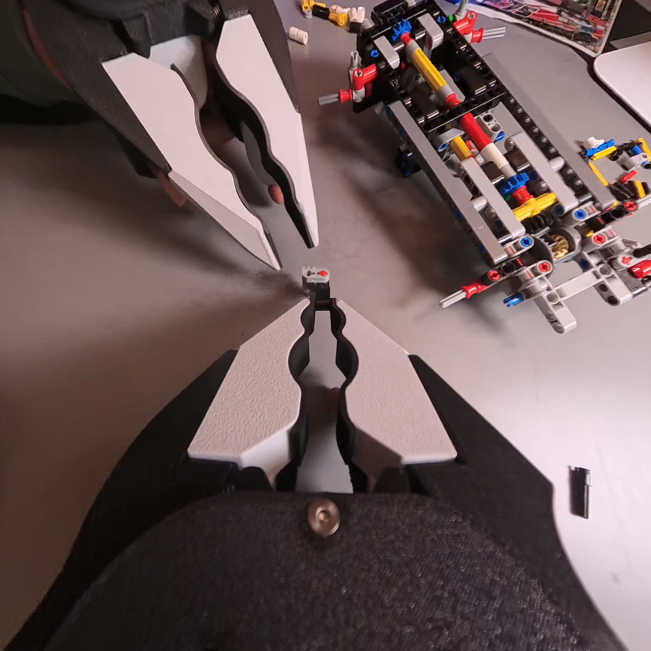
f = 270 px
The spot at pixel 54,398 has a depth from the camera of 14.6 cm.
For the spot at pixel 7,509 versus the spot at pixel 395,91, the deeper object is the spot at pixel 395,91.
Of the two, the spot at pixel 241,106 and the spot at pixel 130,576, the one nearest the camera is the spot at pixel 130,576.
